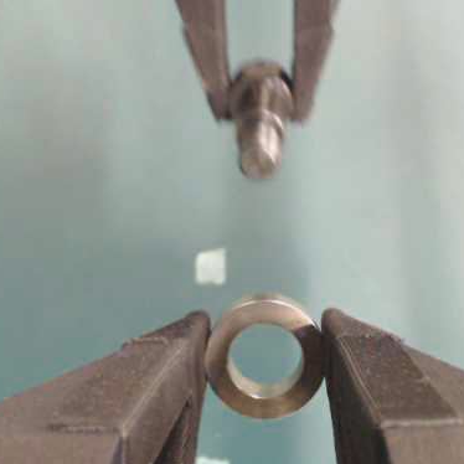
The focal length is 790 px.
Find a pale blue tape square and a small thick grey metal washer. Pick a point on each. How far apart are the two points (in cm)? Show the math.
Pale blue tape square: pixel (211, 266), depth ≈ 30.5 cm
Small thick grey metal washer: pixel (266, 355), depth ≈ 29.0 cm
Offset across the image ≈ 4.0 cm
Depth offset = 30.5 − 29.0 = 1.5 cm
Total distance = √(offset across the image² + depth offset²) = √(4.0² + 1.5²) = 4.3 cm
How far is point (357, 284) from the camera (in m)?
0.306
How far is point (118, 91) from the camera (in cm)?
34.3
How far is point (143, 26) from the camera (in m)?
0.364
